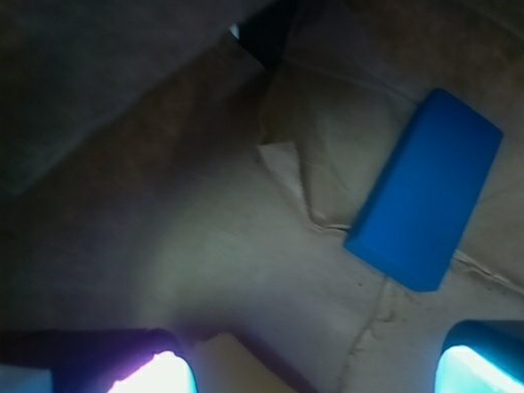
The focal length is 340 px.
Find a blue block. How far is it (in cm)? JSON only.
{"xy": [407, 229], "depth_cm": 10.0}
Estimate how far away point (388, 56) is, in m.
0.11
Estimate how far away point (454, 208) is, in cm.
10.3
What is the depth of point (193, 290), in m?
0.11
